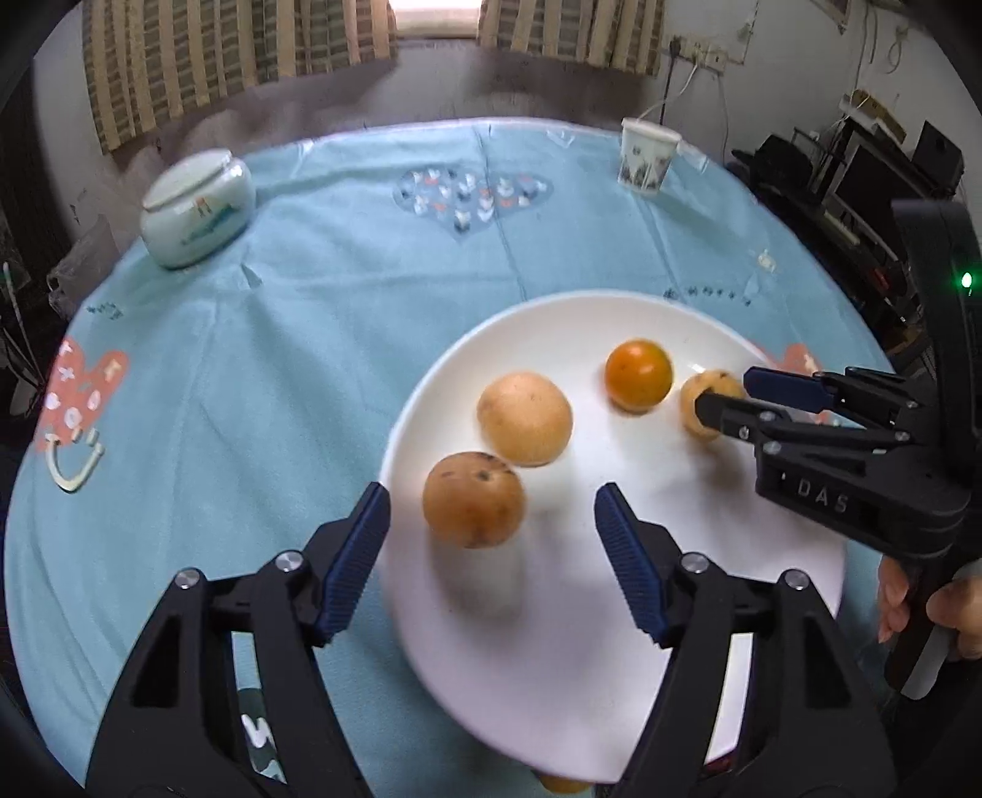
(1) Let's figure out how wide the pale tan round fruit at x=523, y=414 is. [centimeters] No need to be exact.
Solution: It measures about 4 centimeters.
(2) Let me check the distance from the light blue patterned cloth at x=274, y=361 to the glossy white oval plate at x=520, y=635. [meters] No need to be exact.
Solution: Around 0.21 meters.
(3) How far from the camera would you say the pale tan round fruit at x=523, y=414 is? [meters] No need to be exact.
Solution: Looks like 0.17 meters.
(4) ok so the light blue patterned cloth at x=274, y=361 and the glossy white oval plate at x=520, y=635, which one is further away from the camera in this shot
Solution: It's the light blue patterned cloth.
